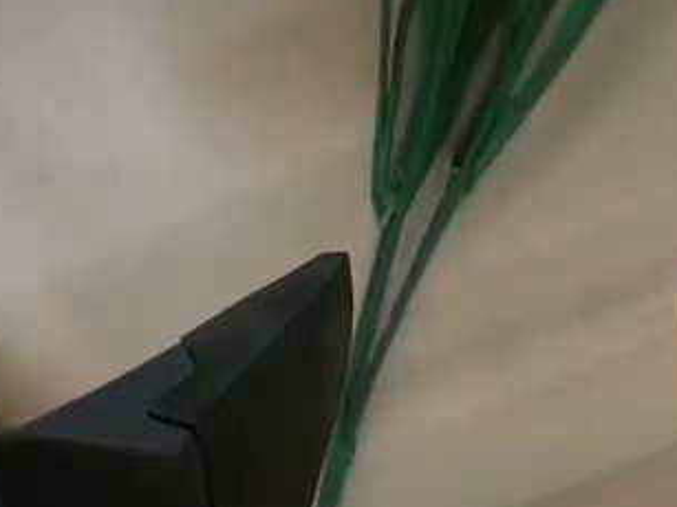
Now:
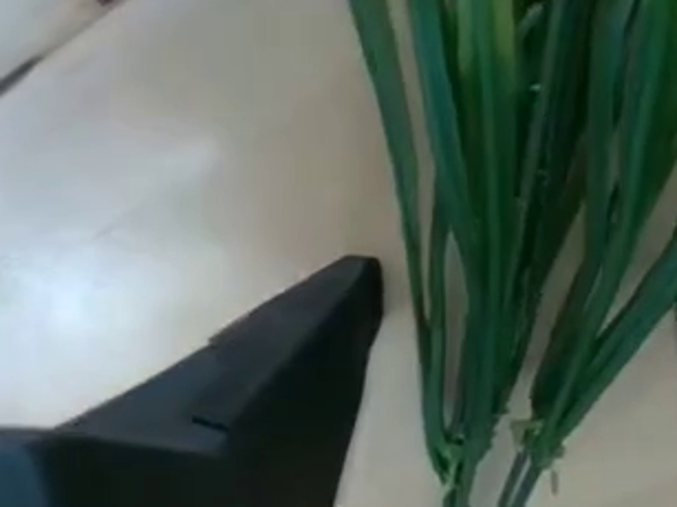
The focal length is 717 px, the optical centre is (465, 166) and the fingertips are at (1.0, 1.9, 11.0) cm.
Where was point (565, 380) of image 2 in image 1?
[479, 132]
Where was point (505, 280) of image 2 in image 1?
[446, 57]
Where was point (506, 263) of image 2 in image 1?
[449, 43]
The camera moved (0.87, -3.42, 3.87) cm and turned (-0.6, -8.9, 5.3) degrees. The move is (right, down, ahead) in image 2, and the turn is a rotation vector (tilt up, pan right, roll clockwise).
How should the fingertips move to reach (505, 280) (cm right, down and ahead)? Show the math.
Match in image 1: (446, 57)
Lens distortion: small
With the camera's turn undone = (446, 57) rotated by (0.6, 8.9, -5.3) degrees = (547, 46)
Shift in y = 46 − 280 = -234 px
Pixels from centre = 46 − 166 = -120 px
Depth = (focal length × move down − pixels from centre × move ahead) ÷ shift = (717 × (-3.42) − (-120) × 3.87) ÷ (-234) = (-2452.14 − (-464.4)) ÷ (-234) = -1987.74 ÷ (-234) = 8.5 cm
Right of the camera = (x − centre x) × depth ÷ focal length = (505 − 465) × 8.5 ÷ 717 = 0.5 cm
Down from the camera = (y − centre y) × depth ÷ focal length = (280 − 166) × 8.5 ÷ 717 = 1.4 cm
From the fingertips = (right, down, depth) − fingertips = (0.5, 1.4, 8.5) − (1.0, 1.9, 11.0) = (-0.5, -0.5, -2.5) cm
Is that point where the fingertips would close? maybe
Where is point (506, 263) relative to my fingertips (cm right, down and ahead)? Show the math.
Match in image 1: (449, 43)
Lens distortion: small
With the camera's turn undone = (449, 43) rotated by (0.6, 8.9, -5.3) degrees = (549, 31)
Shift in y = 31 − 263 = -232 px
Pixels from centre = 31 − 166 = -135 px
Depth = (focal length × move down − pixels from centre × move ahead) ÷ shift = (717 × (-3.42) − (-135) × 3.87) ÷ (-232) = (-2452.14 − (-522.45)) ÷ (-232) = -1929.69 ÷ (-232) = 8.3 cm
Right of the camera = (x − centre x) × depth ÷ focal length = (506 − 465) × 8.3 ÷ 717 = 0.5 cm
Down from the camera = (y − centre y) × depth ÷ focal length = (263 − 166) × 8.3 ÷ 717 = 1.1 cm
From the fingertips = (right, down, depth) − fingertips = (0.5, 1.1, 8.3) − (1.0, 1.9, 11.0) = (-0.5, -0.8, -2.7) cm
Is that point where the fingertips would close? maybe
